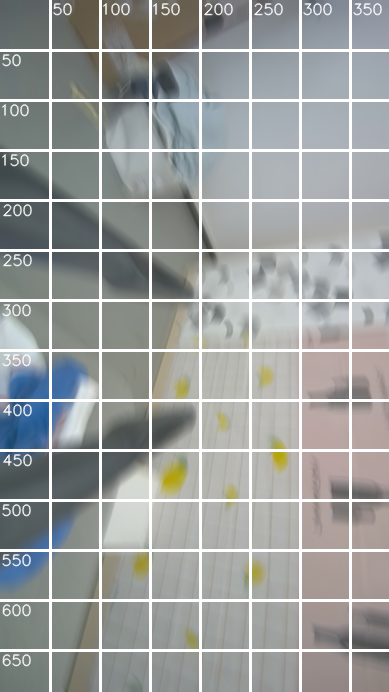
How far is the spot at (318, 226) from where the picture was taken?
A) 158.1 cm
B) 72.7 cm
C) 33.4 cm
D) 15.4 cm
A) 158.1 cm
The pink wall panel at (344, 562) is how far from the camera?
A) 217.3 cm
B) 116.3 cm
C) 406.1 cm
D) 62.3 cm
D) 62.3 cm
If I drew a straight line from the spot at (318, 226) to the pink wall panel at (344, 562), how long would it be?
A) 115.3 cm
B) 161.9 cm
B) 161.9 cm
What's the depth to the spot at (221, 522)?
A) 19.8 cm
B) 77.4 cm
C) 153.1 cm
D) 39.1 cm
B) 77.4 cm
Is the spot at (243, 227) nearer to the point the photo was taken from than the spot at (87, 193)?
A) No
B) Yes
A) No
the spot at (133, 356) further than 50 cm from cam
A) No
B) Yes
B) Yes
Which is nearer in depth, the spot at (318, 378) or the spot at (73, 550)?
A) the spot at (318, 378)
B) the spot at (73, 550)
B) the spot at (73, 550)
